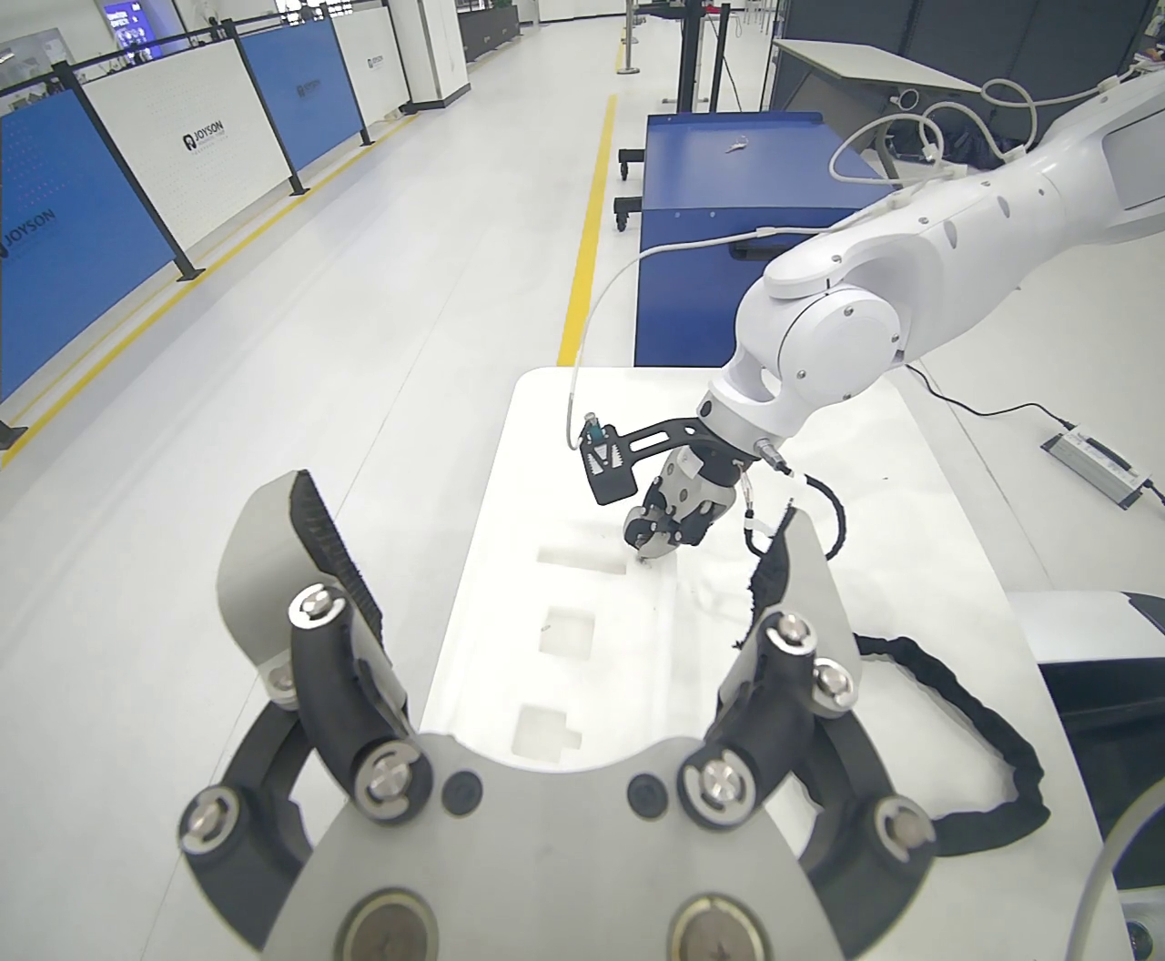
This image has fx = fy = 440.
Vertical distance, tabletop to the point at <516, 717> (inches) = 1
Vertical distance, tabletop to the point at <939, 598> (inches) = 0
